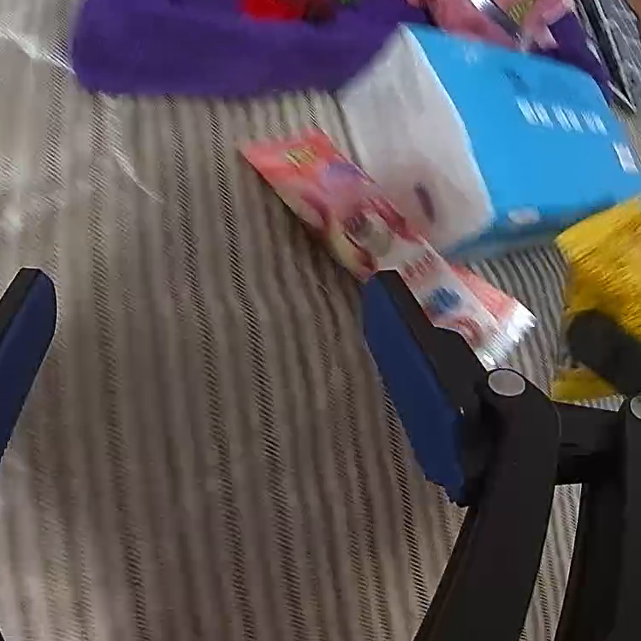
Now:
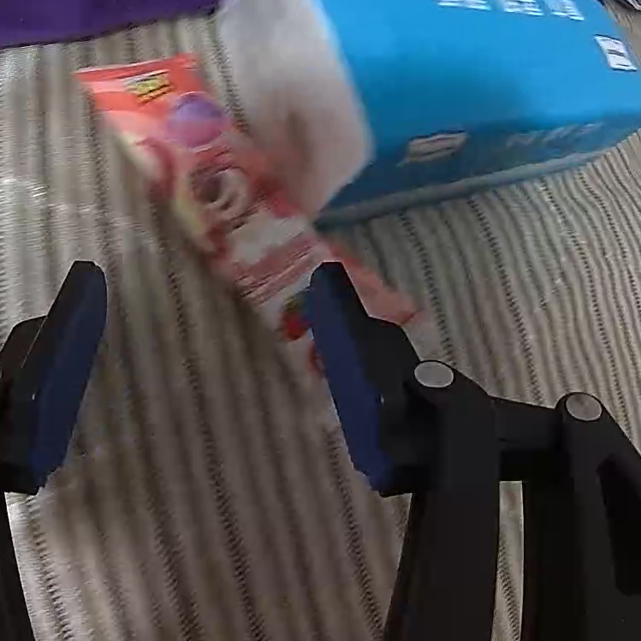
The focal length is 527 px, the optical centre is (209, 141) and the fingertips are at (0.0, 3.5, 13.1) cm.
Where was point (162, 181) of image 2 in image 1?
[321, 226]
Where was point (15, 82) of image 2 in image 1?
[194, 129]
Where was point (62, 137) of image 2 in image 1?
[238, 182]
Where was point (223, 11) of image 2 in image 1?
[348, 91]
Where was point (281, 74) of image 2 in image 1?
[417, 155]
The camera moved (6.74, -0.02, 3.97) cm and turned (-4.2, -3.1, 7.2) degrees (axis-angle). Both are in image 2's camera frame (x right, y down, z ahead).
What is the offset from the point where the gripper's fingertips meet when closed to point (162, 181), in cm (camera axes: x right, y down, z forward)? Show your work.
Same point in image 1: (321, 226)
Lens distortion: small
Without the rotation = (321, 226) rotated by (4.2, 3.1, -7.2) degrees = (358, 171)
Parallax in x = 358 - 162 = 196 px
Pixels from centre = 358 - 209 = 149 px
Depth = (focal length × move right - pixels from centre × move ahead) / parallax = (527 × 6.74 - 149 × 3.97) / 196 = (3551.98 - 591.53) / 196 = 2960.45 / 196 = 15.1 cm
Right of the camera = (x - centre x) × depth / focal length = (162 - 209) × 15.1 / 527 = -1.3 cm
Down from the camera = (y - centre y) × depth / focal length = (181 - 141) × 15.1 / 527 = 1.1 cm
Offset = (right, down, depth) - fingertips = (-1.3, 1.1, 15.1) - (0.0, 3.5, 13.1) = (-1.3, -2.4, 2.0) cm
Would the fingertips close on that exact spot? no
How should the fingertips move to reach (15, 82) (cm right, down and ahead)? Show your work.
Same point in image 1: (194, 129)
Lens distortion: small
Without the rotation = (194, 129) rotated by (4.2, 3.1, -7.2) degrees = (219, 91)
Parallax in x = 219 - 15 = 204 px
Pixels from centre = 219 - 209 = 10 px
Depth = (focal length × move right - pixels from centre × move ahead) / parallax = (527 × 6.74 - 10 × 3.97) / 204 = (3551.98 - 39.7) / 204 = 3512.28 / 204 = 17.2 cm
Right of the camera ≈ -6.7 cm
Down from the camera ≈ -2.0 cm
Offset = (right, down, depth) - fingertips = (-6.7, -2.0, 17.2) - (0.0, 3.5, 13.1) = (-6.7, -5.5, 4.1) cm
Would the fingertips close on that exact spot? no
